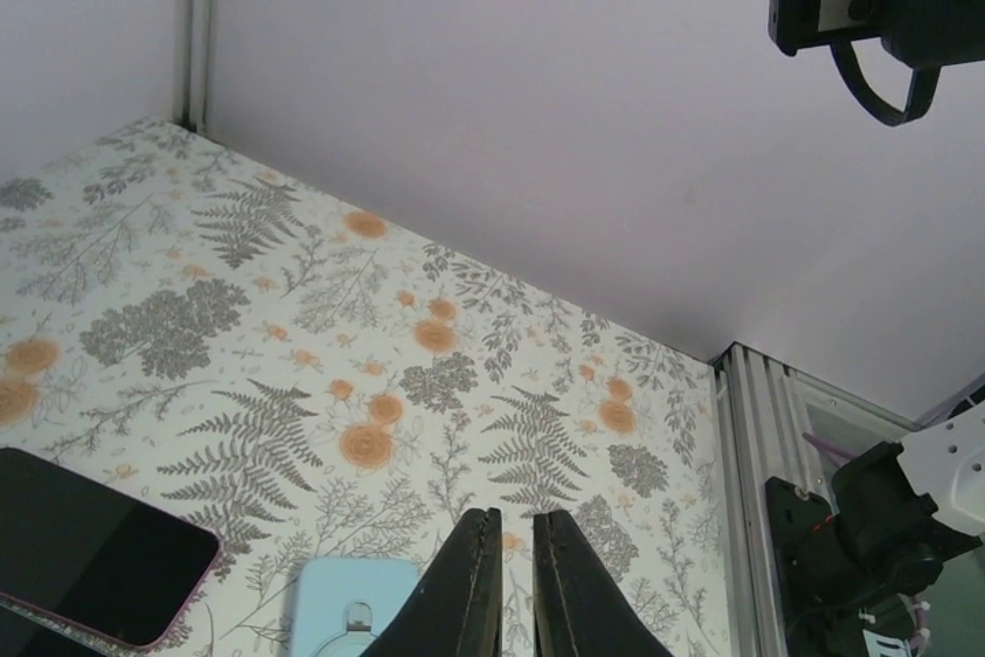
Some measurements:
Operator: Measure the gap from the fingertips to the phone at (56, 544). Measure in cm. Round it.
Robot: Looks like 36 centimetres.
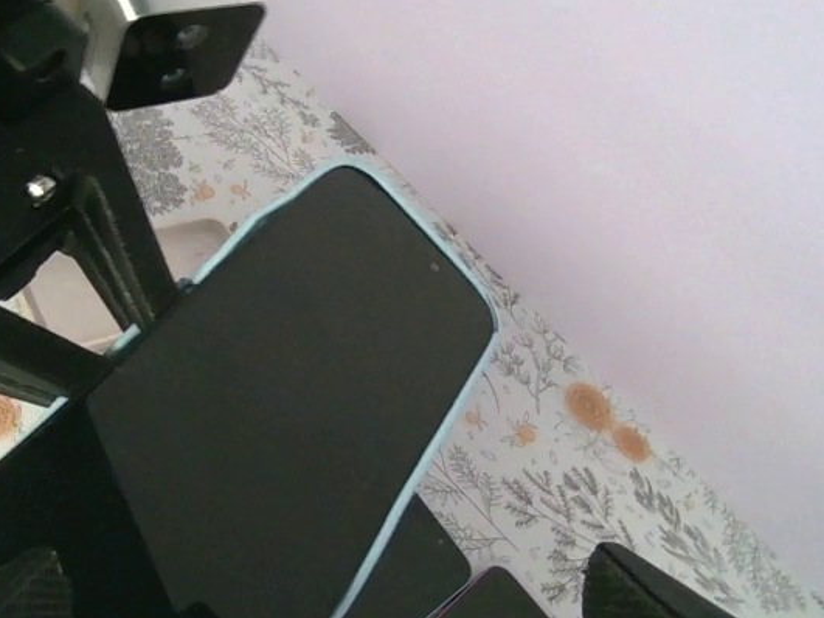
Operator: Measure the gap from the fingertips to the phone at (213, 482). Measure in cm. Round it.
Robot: Looks like 5 centimetres.
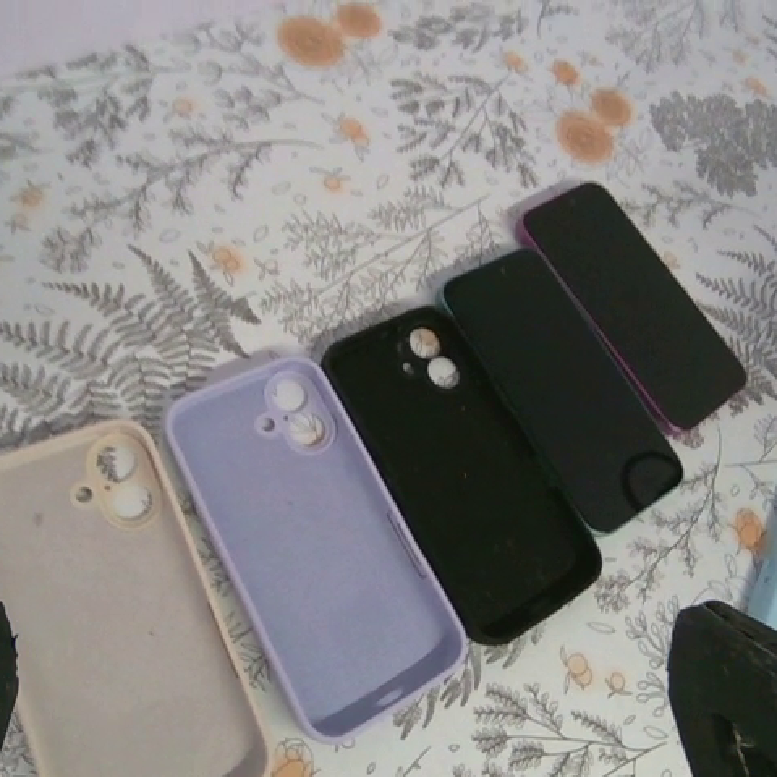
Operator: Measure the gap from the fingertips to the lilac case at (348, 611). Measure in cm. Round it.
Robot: Looks like 20 centimetres.
